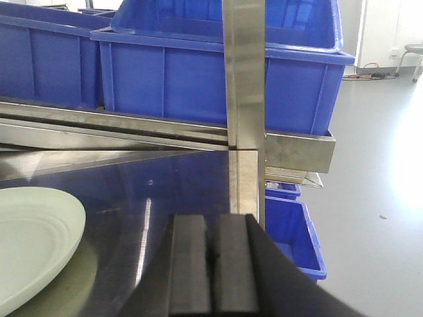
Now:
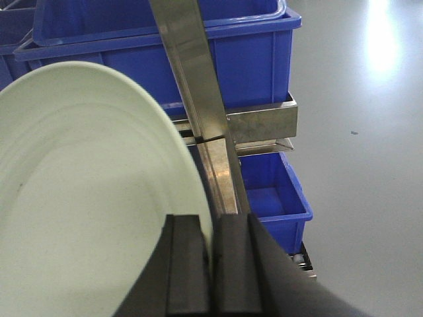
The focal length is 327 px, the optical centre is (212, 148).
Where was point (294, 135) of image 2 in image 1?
[326, 171]
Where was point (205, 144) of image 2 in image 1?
[237, 151]
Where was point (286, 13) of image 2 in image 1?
[341, 53]
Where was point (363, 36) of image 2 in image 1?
[405, 129]
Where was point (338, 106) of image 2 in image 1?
[370, 187]
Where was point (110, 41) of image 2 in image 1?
[175, 40]
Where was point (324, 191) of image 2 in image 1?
[340, 267]
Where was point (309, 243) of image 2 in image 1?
hidden
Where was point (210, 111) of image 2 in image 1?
[250, 122]
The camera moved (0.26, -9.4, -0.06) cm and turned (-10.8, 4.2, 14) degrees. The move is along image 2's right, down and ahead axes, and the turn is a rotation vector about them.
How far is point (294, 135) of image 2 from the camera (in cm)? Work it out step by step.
Same point in image 1: (326, 171)
Lens distortion: small
With the camera's turn undone = (326, 171) rotated by (10.8, -4.2, -14) degrees = (296, 85)
Disparity in y = 85 − 135 = -50 px
Pixels from centre = 85 − 148 = -63 px
Depth = (focal length × move down − pixels from centre × move ahead) ÷ disparity = (327 × (-9.4) − (-63) × (-0.06)) ÷ (-50) = (-3073.8 − 3.78) ÷ (-50) = -3077.58 ÷ (-50) = 61.6 cm
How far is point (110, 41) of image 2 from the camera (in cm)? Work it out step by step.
Same point in image 1: (175, 40)
Lens distortion: small
With the camera's turn undone = (175, 40) rotated by (10.8, -4.2, -14) degrees = (111, -18)
Disparity in y = -18 − 41 = -59 px
Pixels from centre = -18 − 148 = -166 px
Depth = (focal length × move down − pixels from centre × move ahead) ÷ disparity = (327 × (-9.4) − (-166) × (-0.06)) ÷ (-59) = (-3073.8 − 9.96) ÷ (-59) = -3083.76 ÷ (-59) = 52.3 cm
